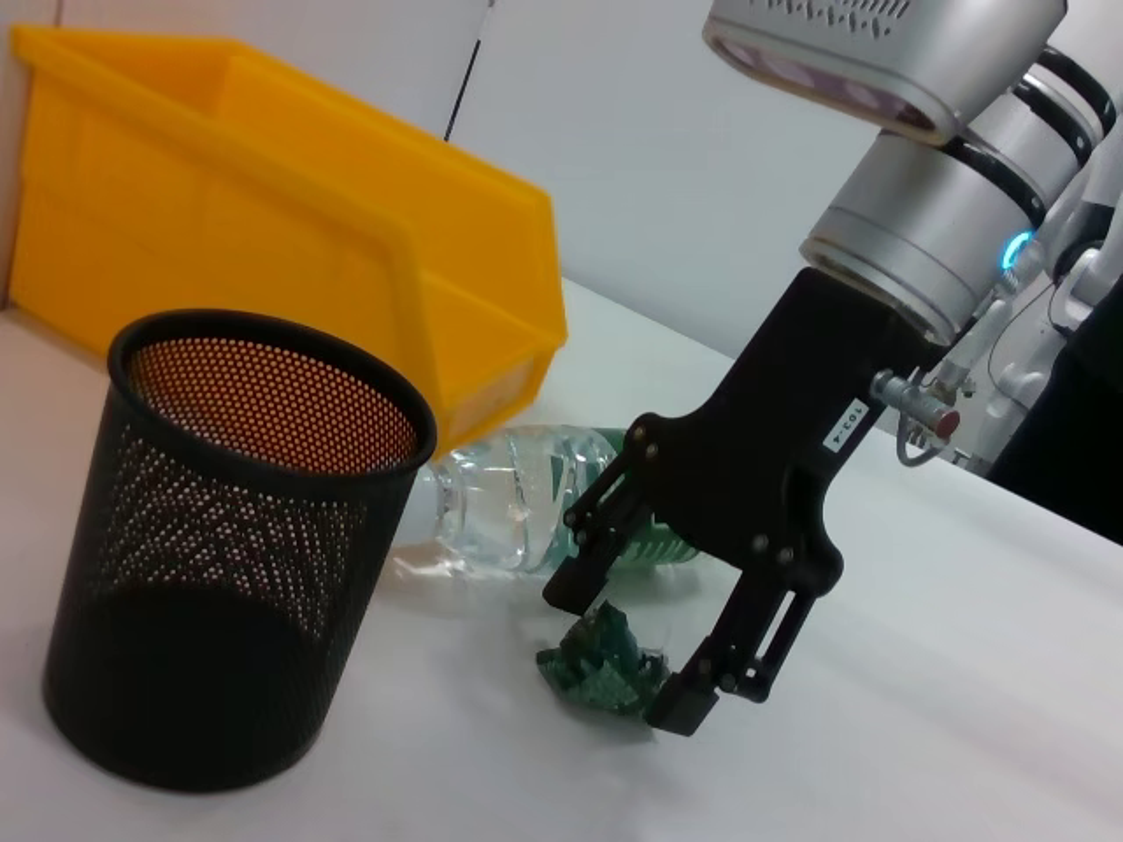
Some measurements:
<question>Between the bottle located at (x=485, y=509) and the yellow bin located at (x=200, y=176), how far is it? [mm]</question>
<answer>~166 millimetres</answer>
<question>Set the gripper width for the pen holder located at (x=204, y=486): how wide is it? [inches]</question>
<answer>3.0 inches, roughly.</answer>
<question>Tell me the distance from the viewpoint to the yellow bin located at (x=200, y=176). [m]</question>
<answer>Roughly 0.407 metres from the viewpoint.</answer>
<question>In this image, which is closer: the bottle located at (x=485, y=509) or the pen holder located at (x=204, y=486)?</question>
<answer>Should be the pen holder.</answer>
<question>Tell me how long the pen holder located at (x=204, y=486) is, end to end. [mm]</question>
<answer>Roughly 131 millimetres.</answer>
